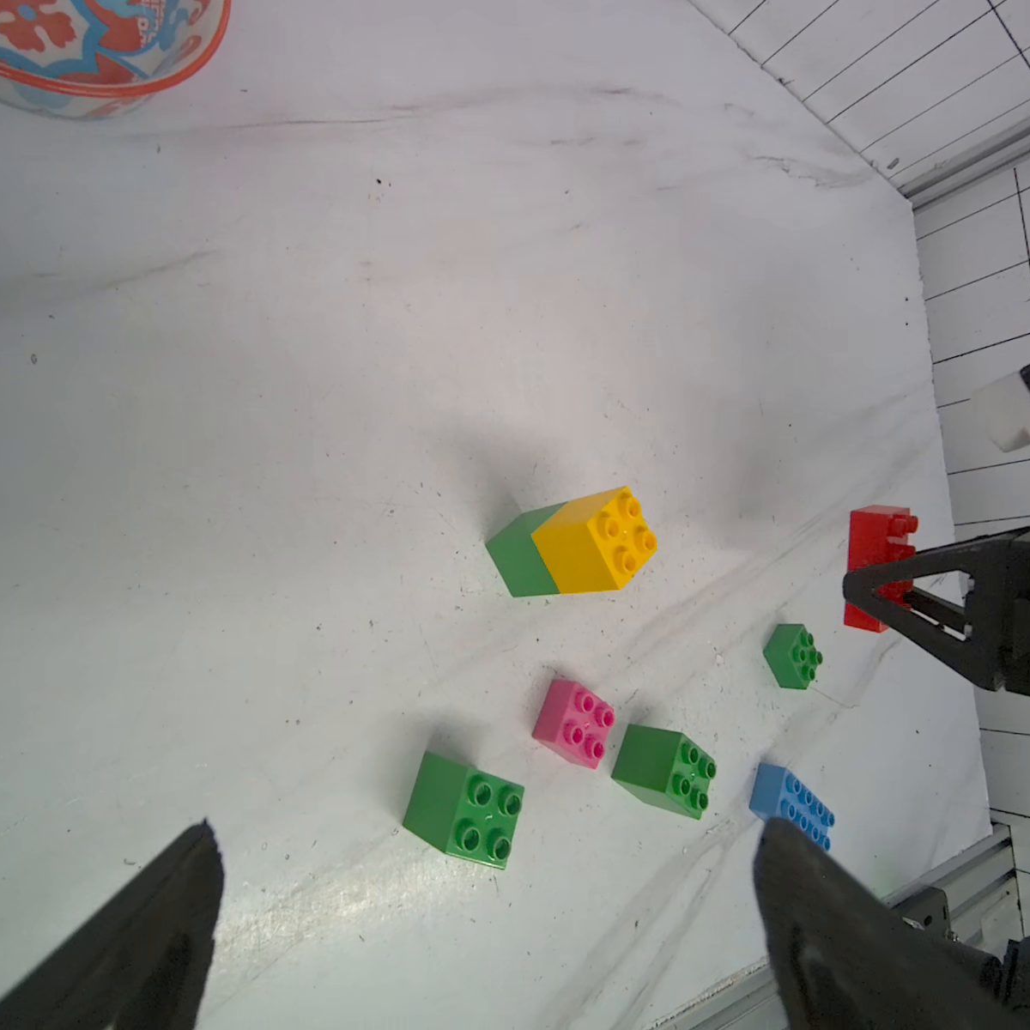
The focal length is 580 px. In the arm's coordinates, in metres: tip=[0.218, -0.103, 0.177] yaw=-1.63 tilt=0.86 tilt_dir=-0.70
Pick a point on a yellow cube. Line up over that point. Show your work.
Yellow cube: pixel (593, 542)
Spot straight below the gripper: (228, 724)
Error right in the picture: about 0.123 m
Error up in the picture: about 0.066 m
Picture right, in the arm's axes = (cos(yaw), sin(yaw)) = (cos(-1.63), sin(-1.63)) = (-0.059, -0.998)
Picture up, in the arm's axes = (-sin(yaw), cos(yaw)) = (0.998, -0.059)
Move = error right * picture right + error up * picture up = 0.123 * (-0.059, -0.998) + 0.066 * (0.998, -0.059) = (0.059, -0.127) m
Goal = tip + move = (0.218, -0.103) + (0.059, -0.127) = (0.277, -0.230) m
Distance to move = sqrt(0.059^2 + (-0.127)^2) = 0.140 m
Lined up already (within 0.02 m)? 0.140 >= 0.02, so no
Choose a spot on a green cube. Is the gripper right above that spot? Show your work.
Green cube: pixel (462, 806)
Spot straight below the gripper: (228, 724)
Error right in the picture: about 0.082 m
Error up in the picture: about -0.032 m
Picture right, in the arm's axes = (cos(yaw), sin(yaw)) = (cos(-1.63), sin(-1.63)) = (-0.059, -0.998)
Picture up, in the arm's axes = (-sin(yaw), cos(yaw)) = (0.998, -0.059)
Move = error right * picture right + error up * picture up = 0.082 * (-0.059, -0.998) + (-0.032) * (0.998, -0.059) = (-0.037, -0.080) m
Goal = tip + move = (0.218, -0.103) + (-0.037, -0.080) = (0.181, -0.183) m
Distance to move = sqrt((-0.037)^2 + (-0.080)^2) = 0.088 m
Lined up (within 0.02 m)? 0.088 >= 0.02, so no
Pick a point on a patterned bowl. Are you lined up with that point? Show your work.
Patterned bowl: pixel (72, 58)
Spot straight below the gripper: (228, 724)
Error right in the picture: about -0.074 m
Error up in the picture: about 0.230 m
Picture right, in the arm's axes = (cos(yaw), sin(yaw)) = (cos(-1.63), sin(-1.63)) = (-0.059, -0.998)
Picture up, in the arm's axes = (-sin(yaw), cos(yaw)) = (0.998, -0.059)
Move = error right * picture right + error up * picture up = -0.074 * (-0.059, -0.998) + 0.230 * (0.998, -0.059) = (0.234, 0.060) m
Goal = tip + move = (0.218, -0.103) + (0.234, 0.060) = (0.452, -0.043) m
Distance to move = sqrt(0.234^2 + 0.060^2) = 0.242 m
Lined up (within 0.02 m)? 0.242 >= 0.02, so no
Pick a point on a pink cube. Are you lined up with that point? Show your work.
Pink cube: pixel (576, 720)
Spot straight below the gripper: (228, 724)
Error right in the picture: about 0.164 m
Error up in the picture: about -0.009 m
Picture right, in the arm's axes = (cos(yaw), sin(yaw)) = (cos(-1.63), sin(-1.63)) = (-0.059, -0.998)
Picture up, in the arm's axes = (-sin(yaw), cos(yaw)) = (0.998, -0.059)
Move = error right * picture right + error up * picture up = 0.164 * (-0.059, -0.998) + (-0.009) * (0.998, -0.059) = (-0.019, -0.163) m
Goal = tip + move = (0.218, -0.103) + (-0.019, -0.163) = (0.199, -0.266) m
Distance to move = sqrt((-0.019)^2 + (-0.163)^2) = 0.164 m
Lined up (within 0.02 m)? 0.164 >= 0.02, so no
